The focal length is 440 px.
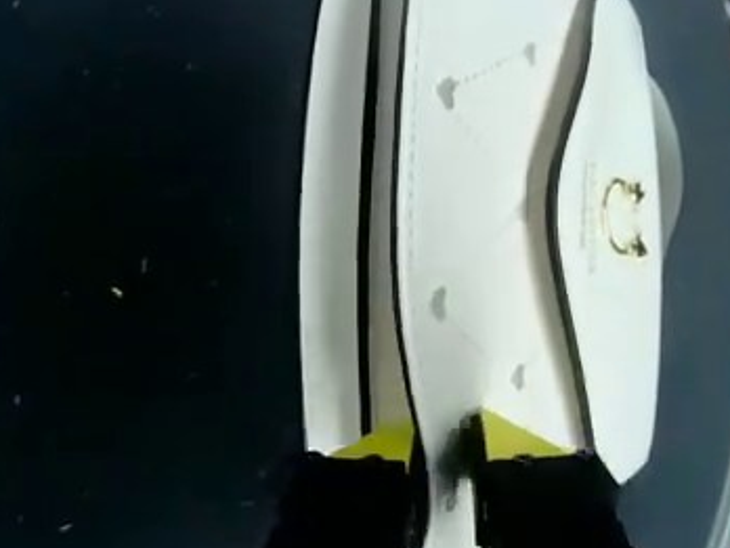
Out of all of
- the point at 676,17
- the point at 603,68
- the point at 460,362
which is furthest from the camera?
the point at 676,17

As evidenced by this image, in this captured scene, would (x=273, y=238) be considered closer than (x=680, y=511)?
Yes

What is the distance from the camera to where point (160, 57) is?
109 millimetres

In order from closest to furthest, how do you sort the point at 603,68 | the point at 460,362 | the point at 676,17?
the point at 460,362
the point at 603,68
the point at 676,17

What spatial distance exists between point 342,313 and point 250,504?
68mm

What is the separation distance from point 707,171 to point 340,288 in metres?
0.339

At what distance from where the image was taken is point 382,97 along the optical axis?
0.446ft

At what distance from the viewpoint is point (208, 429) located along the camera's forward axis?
4.67 inches

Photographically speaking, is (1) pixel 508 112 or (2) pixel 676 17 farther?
(2) pixel 676 17

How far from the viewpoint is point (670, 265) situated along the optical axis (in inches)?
9.46

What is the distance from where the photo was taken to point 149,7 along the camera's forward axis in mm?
105

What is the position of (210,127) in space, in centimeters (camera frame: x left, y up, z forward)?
(4.6, 4.1, 11.8)

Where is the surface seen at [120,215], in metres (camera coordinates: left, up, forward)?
(0.067, 0.014, 0.107)

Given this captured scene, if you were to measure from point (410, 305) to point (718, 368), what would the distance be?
1.230 ft

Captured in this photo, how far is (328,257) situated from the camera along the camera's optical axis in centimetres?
13.6

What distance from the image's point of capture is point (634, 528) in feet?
0.759

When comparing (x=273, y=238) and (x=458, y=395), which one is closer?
(x=458, y=395)

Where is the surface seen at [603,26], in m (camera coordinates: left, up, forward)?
(-0.080, 0.087, 0.122)

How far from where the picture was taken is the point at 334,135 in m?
0.135

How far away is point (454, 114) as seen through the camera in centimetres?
9.2

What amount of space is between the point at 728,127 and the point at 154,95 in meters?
0.497

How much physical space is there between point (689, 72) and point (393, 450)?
0.388 metres

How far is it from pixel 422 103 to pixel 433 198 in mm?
20
